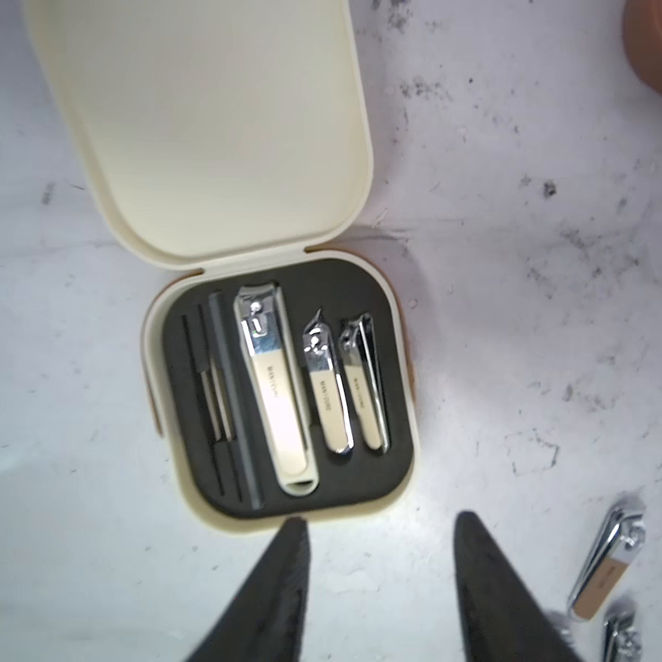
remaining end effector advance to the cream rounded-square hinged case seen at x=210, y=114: 9.2 cm
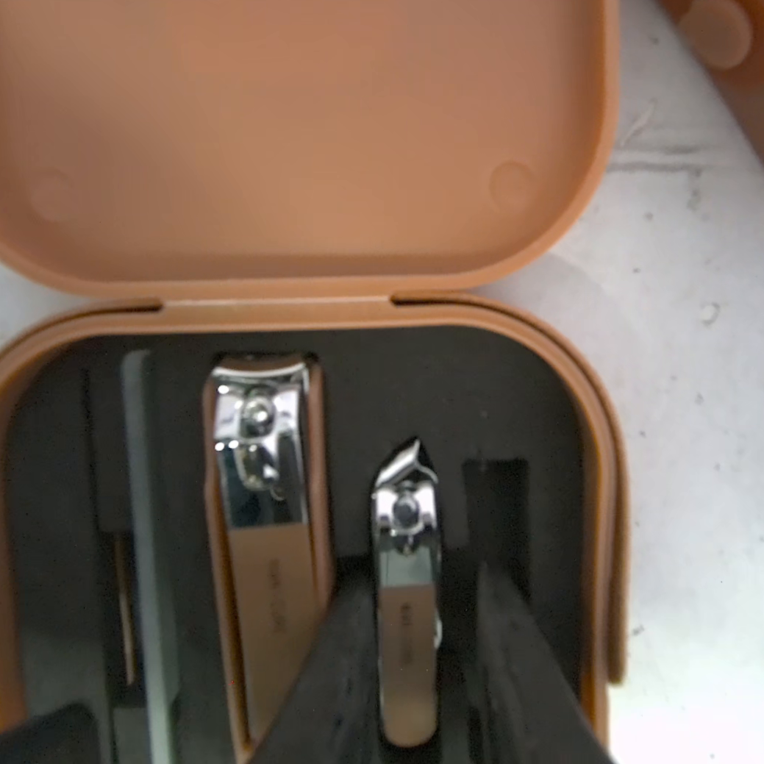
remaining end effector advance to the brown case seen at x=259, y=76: 3.0 cm
